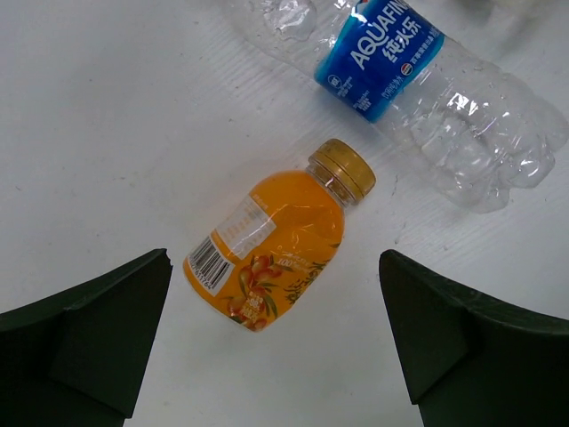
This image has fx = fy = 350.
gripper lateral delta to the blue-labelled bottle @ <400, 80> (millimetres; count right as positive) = 59
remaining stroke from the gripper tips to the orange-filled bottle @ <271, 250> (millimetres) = 22
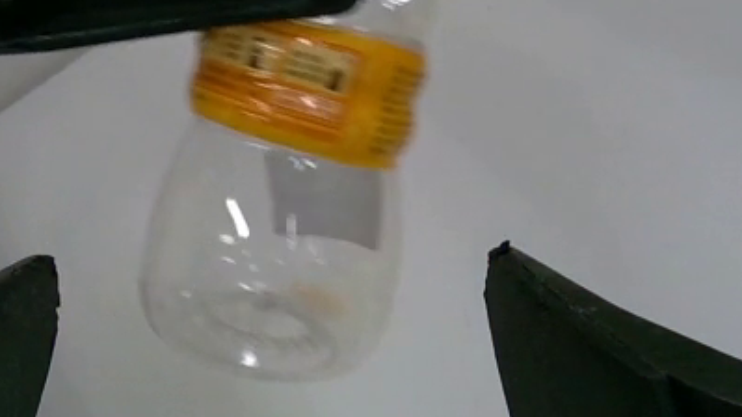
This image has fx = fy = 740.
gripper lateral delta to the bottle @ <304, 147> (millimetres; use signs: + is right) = 7
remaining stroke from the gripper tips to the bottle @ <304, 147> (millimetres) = 33
